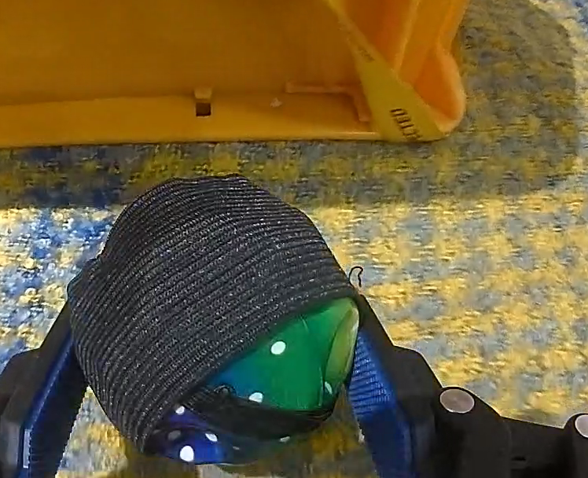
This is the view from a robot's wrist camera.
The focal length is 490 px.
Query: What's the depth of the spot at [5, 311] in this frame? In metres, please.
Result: 0.140
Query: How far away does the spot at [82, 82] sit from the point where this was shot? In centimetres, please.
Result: 15.2
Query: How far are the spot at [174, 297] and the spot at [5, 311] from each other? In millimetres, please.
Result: 93
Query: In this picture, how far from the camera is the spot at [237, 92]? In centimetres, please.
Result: 16.6
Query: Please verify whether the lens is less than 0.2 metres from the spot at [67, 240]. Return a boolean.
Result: true
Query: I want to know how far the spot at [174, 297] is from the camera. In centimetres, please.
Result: 8.6
